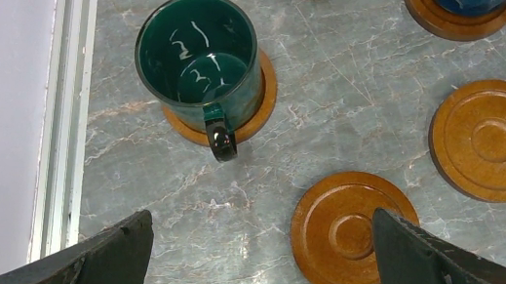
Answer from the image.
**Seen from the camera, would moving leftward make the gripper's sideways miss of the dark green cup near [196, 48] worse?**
No.

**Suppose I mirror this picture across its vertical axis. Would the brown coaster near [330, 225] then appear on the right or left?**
Left.

